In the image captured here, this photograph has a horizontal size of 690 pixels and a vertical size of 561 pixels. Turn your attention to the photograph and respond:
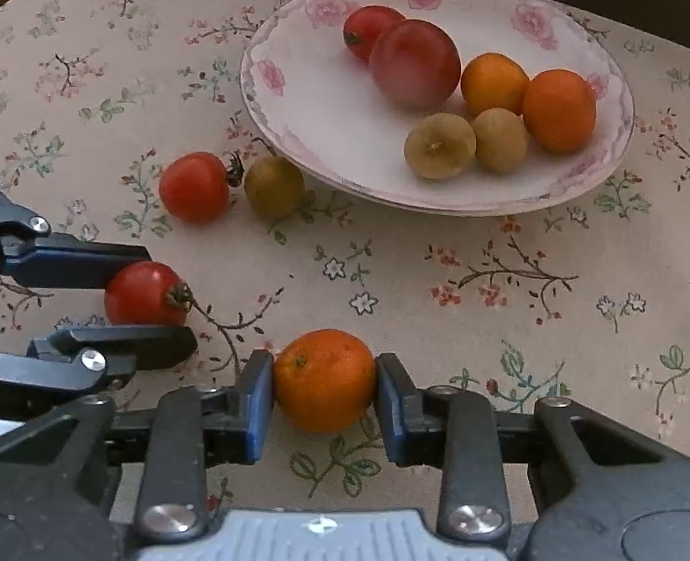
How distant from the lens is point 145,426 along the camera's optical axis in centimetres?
8.8

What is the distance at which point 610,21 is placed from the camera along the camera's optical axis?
28.8 cm

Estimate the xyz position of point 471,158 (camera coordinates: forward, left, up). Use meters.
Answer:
(0.199, -0.051, 0.048)

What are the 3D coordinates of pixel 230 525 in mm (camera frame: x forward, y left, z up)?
(55, 13, -29)

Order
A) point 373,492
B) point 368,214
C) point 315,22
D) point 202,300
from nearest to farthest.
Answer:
point 373,492, point 202,300, point 368,214, point 315,22

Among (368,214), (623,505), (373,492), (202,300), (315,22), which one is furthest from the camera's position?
(315,22)

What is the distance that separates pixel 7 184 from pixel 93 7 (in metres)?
0.176

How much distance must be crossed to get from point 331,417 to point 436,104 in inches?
6.14

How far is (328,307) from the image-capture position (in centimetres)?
19.3

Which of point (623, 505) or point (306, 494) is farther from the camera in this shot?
point (306, 494)

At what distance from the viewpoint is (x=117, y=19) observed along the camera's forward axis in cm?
30.1

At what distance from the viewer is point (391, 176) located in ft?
0.695

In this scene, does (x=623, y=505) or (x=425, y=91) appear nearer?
(x=623, y=505)

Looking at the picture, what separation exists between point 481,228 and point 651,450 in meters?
0.150

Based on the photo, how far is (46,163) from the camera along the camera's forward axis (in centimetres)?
23.2

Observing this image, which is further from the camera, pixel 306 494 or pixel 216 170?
pixel 216 170

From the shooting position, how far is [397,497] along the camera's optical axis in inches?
6.17

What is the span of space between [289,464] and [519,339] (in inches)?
3.65

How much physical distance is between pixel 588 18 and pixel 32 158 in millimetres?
354

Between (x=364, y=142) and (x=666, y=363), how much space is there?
159 millimetres

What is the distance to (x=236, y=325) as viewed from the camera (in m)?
0.189

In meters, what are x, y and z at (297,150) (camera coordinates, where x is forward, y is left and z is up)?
(0.195, 0.018, 0.050)

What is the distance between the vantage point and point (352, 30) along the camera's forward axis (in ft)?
0.790
